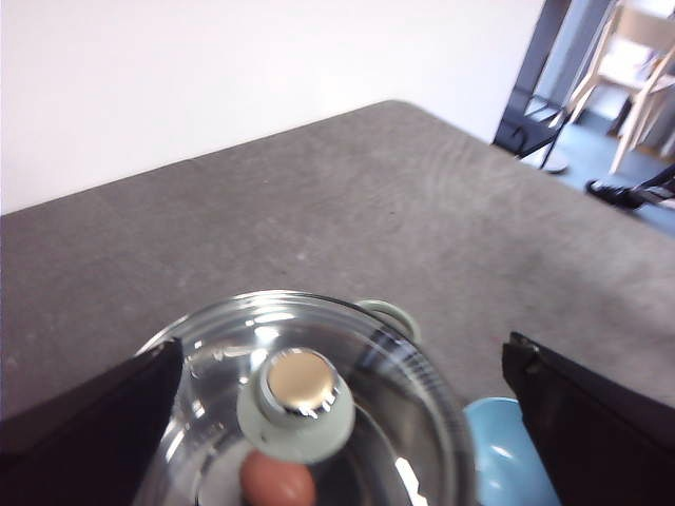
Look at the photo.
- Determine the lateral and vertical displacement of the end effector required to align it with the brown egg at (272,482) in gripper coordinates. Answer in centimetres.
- The sideways and vertical offset from the gripper's axis to the brown egg at (272,482) is 5.3 centimetres left and 20.6 centimetres down.
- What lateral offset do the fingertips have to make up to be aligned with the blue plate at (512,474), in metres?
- My estimate is 0.153 metres right.
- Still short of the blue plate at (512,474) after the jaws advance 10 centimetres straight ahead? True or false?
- true
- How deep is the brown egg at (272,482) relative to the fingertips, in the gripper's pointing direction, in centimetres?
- The brown egg at (272,482): 15.4 centimetres.
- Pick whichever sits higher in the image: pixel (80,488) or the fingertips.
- The fingertips are higher in the image.
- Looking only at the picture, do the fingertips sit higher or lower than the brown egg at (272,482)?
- In the picture, the fingertips appear higher than the brown egg at (272,482).
